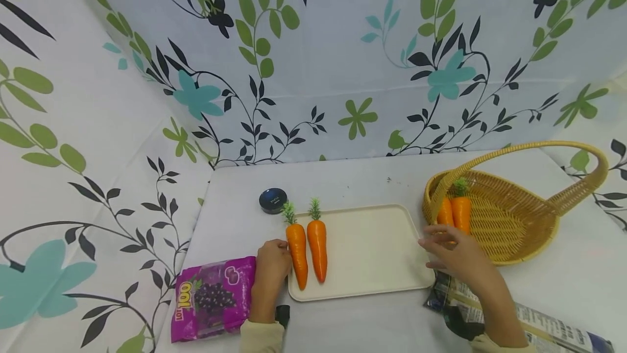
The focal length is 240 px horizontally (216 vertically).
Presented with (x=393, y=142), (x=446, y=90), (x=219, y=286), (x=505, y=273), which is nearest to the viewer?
(x=219, y=286)

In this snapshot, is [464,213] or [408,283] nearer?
[408,283]

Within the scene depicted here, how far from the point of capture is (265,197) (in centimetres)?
61.1

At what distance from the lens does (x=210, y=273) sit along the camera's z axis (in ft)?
1.545

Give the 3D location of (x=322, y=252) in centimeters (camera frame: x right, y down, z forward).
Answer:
(1.1, 18.6, 51.8)

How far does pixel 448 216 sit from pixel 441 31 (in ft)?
1.400

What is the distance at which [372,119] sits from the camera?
2.025 ft

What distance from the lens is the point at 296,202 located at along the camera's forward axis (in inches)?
24.91

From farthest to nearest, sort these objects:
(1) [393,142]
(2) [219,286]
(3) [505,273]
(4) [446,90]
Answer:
(1) [393,142], (4) [446,90], (3) [505,273], (2) [219,286]

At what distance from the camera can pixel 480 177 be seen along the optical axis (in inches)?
22.91

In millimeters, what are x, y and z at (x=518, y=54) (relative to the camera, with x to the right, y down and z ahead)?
(421, -282, 495)

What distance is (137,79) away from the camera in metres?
0.456

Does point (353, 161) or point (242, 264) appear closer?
point (242, 264)

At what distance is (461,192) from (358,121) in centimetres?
32.4

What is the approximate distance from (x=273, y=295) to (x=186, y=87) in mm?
493

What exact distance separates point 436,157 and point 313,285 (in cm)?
54.7

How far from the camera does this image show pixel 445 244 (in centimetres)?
45.4

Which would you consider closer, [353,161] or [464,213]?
[464,213]

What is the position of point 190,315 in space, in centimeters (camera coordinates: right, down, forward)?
(-22.7, 27.4, 41.9)

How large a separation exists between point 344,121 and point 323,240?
332mm

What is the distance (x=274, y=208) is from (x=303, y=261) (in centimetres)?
17.0

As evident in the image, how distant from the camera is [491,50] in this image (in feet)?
1.596

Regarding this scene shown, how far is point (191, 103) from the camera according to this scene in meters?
0.540
